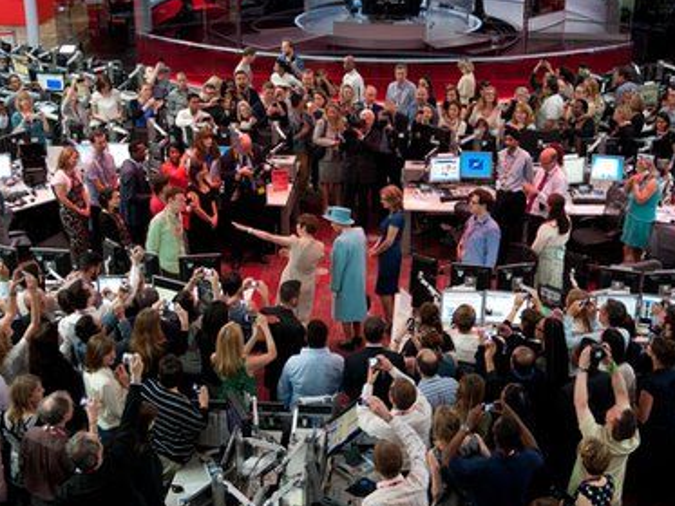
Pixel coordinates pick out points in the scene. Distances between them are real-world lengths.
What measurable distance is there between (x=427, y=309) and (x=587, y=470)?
1.98m

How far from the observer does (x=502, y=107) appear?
44.3ft

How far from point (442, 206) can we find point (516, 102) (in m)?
2.37

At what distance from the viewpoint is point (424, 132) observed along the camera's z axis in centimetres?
1197

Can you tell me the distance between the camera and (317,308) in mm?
10366

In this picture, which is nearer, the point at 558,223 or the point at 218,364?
the point at 218,364

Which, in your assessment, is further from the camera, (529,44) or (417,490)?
(529,44)

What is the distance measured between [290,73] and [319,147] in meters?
2.96

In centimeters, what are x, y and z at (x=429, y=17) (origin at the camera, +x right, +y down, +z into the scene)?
(207, -529, 2282)

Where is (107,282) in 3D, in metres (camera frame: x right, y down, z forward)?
(-1.84, 0.24, 8.31)

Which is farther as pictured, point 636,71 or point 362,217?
point 636,71

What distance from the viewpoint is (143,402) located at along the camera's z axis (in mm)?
5612

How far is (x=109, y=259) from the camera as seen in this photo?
8.78m

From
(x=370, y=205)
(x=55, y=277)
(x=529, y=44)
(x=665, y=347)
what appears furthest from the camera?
(x=529, y=44)

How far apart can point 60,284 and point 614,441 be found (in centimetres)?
480

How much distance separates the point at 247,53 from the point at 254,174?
13.2 ft

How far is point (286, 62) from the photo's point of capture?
14.8 meters

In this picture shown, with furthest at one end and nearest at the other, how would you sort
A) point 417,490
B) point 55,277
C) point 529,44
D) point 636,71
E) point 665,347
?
point 529,44 > point 636,71 > point 55,277 > point 665,347 > point 417,490

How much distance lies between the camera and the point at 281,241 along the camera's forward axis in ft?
28.9

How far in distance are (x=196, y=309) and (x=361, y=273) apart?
1.76m

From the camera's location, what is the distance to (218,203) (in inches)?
419

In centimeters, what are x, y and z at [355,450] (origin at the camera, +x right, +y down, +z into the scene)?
(11, 119, 616)

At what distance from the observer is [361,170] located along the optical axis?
11.8 meters
